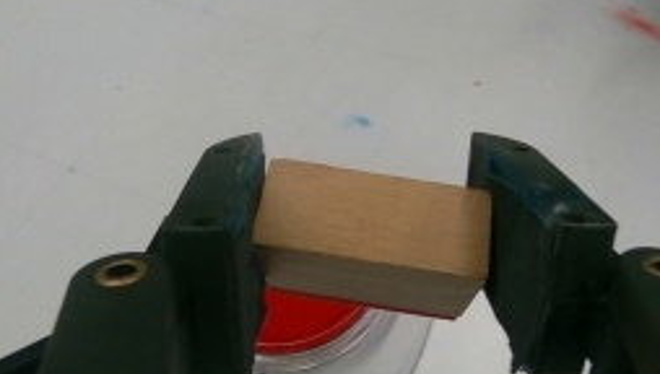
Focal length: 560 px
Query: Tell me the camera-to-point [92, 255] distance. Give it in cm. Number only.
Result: 24
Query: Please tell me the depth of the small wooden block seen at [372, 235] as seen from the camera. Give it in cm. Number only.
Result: 9
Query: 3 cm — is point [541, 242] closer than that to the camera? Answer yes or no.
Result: no
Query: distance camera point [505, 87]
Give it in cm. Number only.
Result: 27
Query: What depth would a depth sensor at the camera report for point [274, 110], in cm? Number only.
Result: 27
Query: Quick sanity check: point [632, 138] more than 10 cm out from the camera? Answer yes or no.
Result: yes
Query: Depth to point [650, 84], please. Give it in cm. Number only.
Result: 26
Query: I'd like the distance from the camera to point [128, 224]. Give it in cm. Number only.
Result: 25
